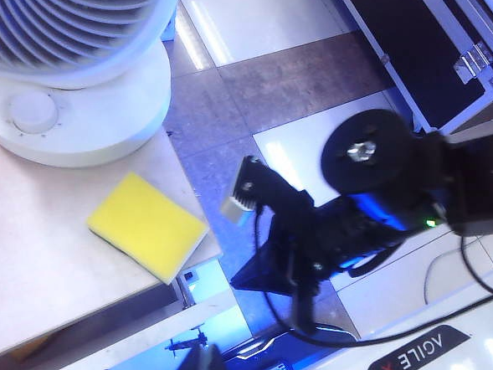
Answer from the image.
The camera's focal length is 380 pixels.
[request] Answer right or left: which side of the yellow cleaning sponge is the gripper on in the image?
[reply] right
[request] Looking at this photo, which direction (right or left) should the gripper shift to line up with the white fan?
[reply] left
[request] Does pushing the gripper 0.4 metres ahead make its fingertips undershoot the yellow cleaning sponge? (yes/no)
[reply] no
